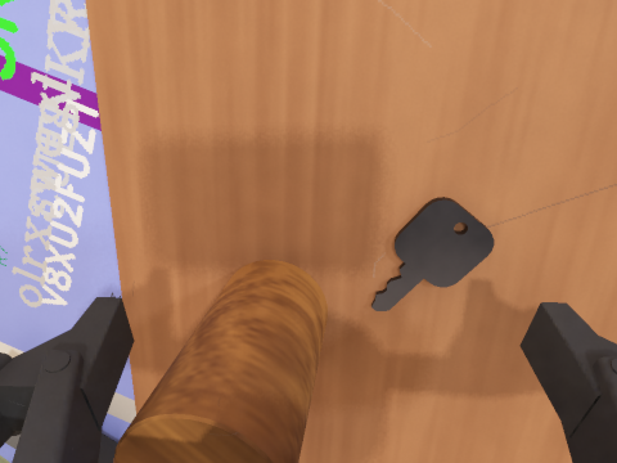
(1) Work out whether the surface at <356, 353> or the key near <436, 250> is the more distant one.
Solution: the surface at <356, 353>
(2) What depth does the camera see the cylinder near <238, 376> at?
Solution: 0.096 meters
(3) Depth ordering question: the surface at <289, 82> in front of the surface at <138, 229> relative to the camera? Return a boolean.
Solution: true
